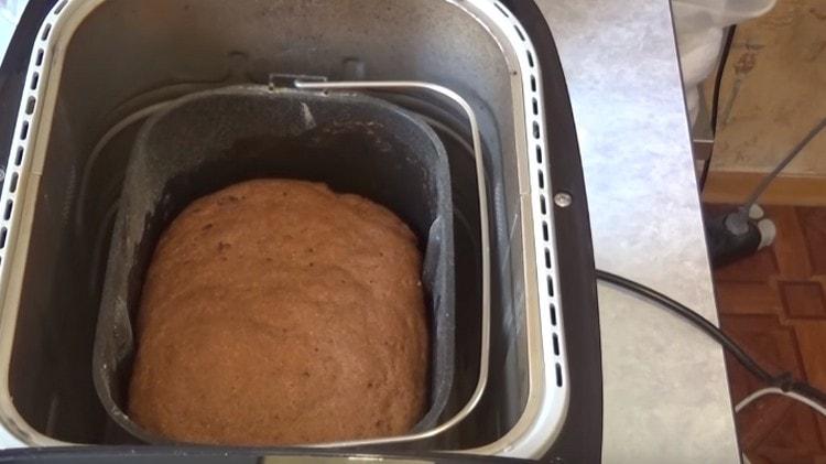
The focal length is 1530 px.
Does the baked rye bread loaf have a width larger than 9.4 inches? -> No
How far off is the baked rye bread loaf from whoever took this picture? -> I'd estimate 27.8 inches.
